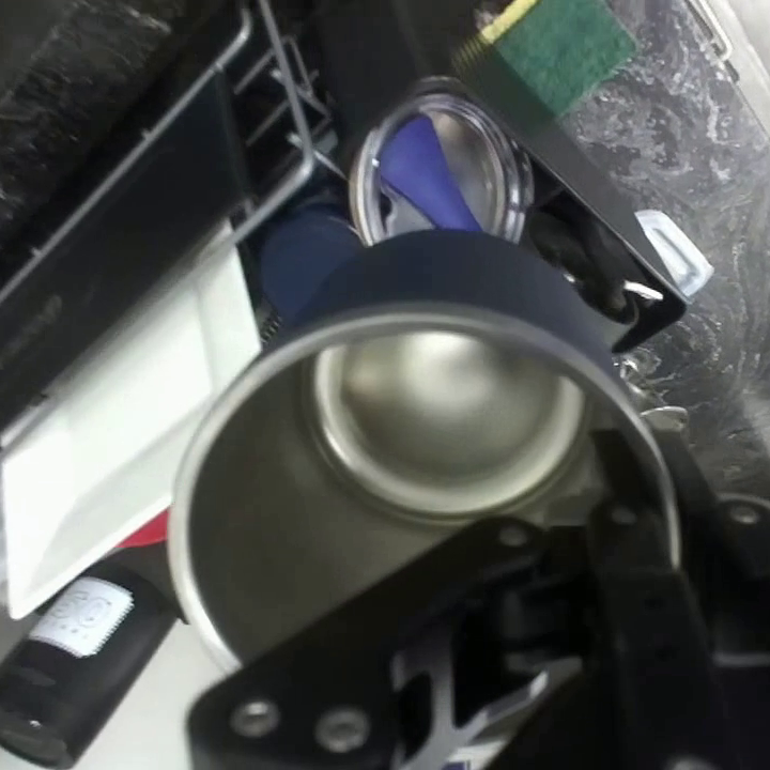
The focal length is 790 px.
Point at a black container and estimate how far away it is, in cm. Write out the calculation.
Pixel: (42, 707)
Edges: (32, 630), (120, 701)
Span in the image = sqrt((120 - 32)**2 + (701 - 630)**2) = 113 px
Actual span ~ 7.3 cm
Distance = focal length * actual span / span in the image = 790 * 7.3 / 113 = 51.0 cm
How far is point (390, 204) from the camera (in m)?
0.333
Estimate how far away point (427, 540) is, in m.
0.208
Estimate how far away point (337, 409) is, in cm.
20.5
